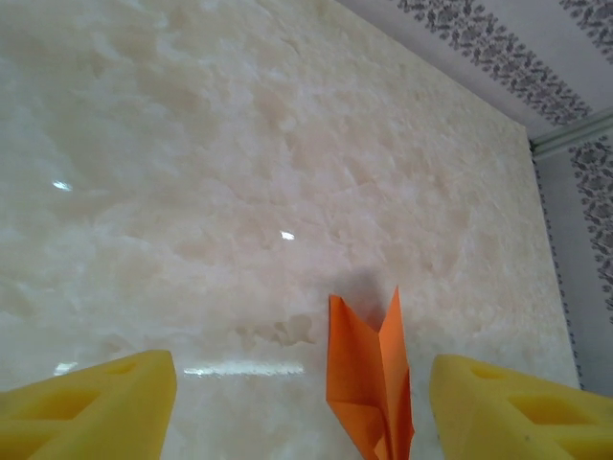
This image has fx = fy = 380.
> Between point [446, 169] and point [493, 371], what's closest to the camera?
Point [493, 371].
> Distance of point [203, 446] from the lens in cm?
26.4 centimetres.
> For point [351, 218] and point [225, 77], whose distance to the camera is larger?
Point [351, 218].
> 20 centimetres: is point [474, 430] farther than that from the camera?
No.
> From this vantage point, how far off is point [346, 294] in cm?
37.6 centimetres.
